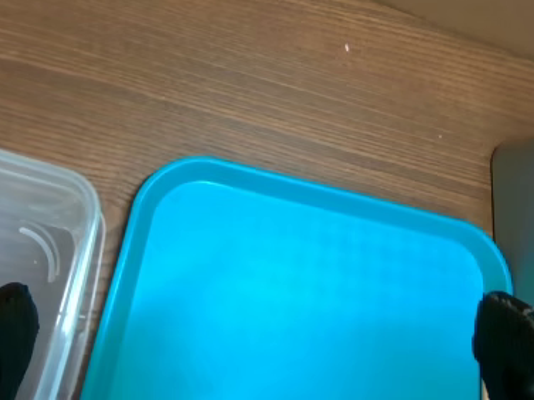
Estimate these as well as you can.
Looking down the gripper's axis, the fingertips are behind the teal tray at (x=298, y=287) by 18 cm.
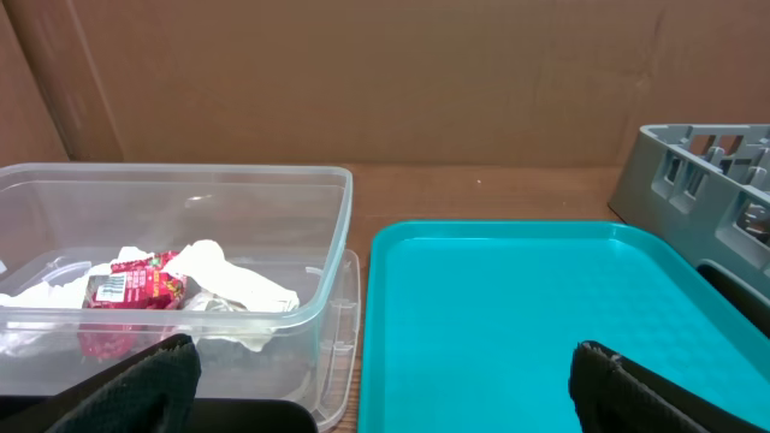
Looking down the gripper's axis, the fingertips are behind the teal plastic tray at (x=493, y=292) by 22 cm.
